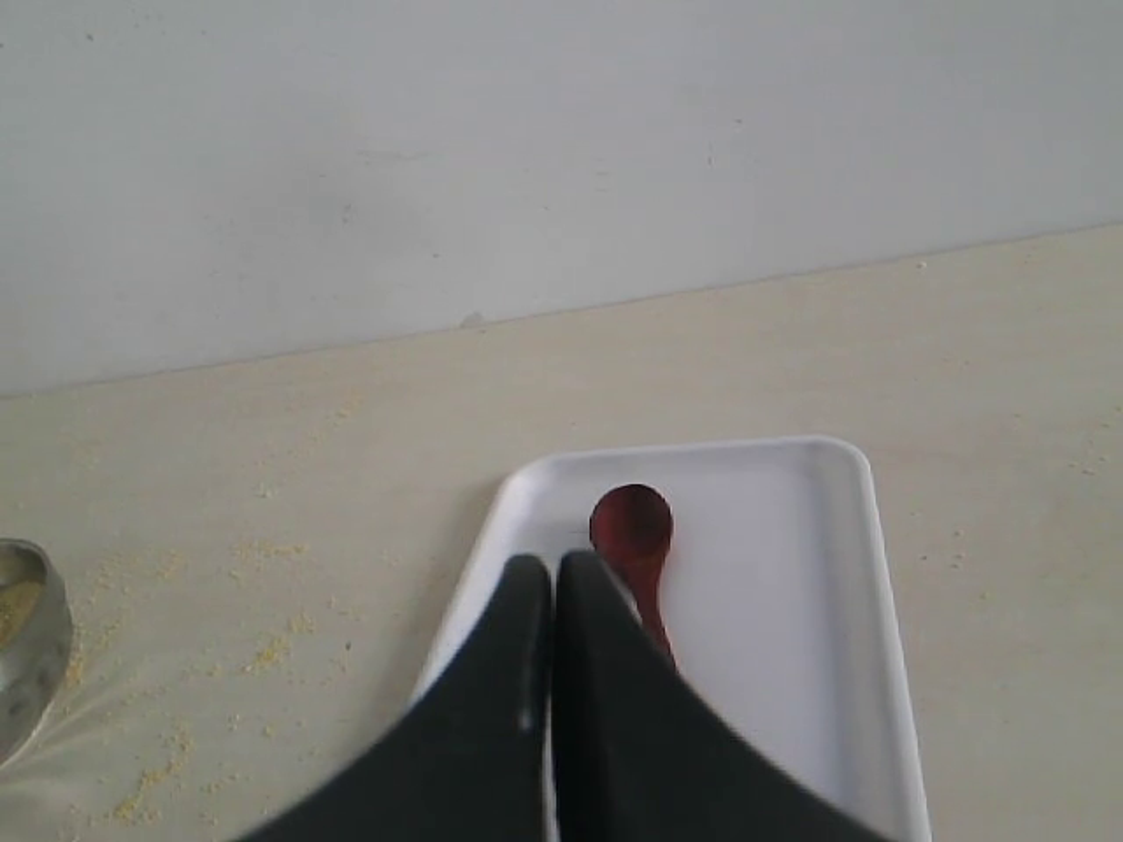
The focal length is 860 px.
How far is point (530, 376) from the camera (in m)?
0.614
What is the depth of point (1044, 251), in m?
0.593
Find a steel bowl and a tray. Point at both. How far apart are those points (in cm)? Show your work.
Steel bowl: pixel (37, 627), depth: about 39.4 cm
Tray: pixel (778, 595), depth: about 38.3 cm
Offset in the image plane: about 33.2 cm
Depth offset = 39.4 - 38.3 = 1.1 cm
Total distance = sqrt(offset in the image plane^2 + depth offset^2) = sqrt(33.2^2 + 1.1^2) = 33.2 cm
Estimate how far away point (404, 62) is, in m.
0.596
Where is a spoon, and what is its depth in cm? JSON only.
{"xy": [629, 525], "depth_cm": 42.8}
